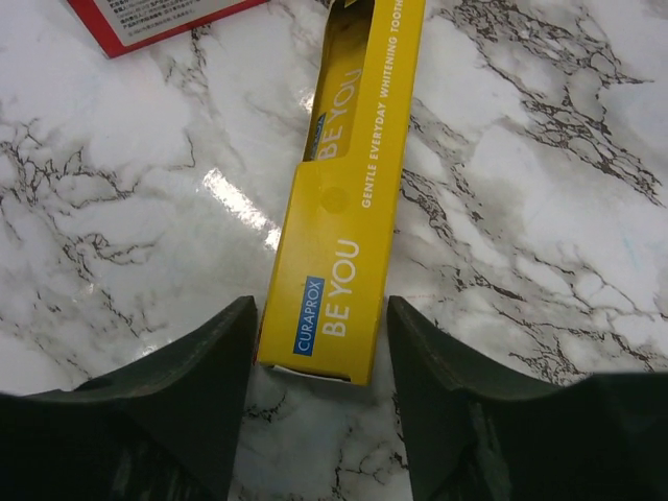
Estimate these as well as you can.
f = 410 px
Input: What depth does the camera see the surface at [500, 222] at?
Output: 6.5 inches
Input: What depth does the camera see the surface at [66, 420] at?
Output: 1.8 inches
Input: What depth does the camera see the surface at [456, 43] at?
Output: 7.2 inches
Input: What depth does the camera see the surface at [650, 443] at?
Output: 1.2 inches
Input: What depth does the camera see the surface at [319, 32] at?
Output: 7.2 inches
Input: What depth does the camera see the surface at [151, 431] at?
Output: 2.7 inches
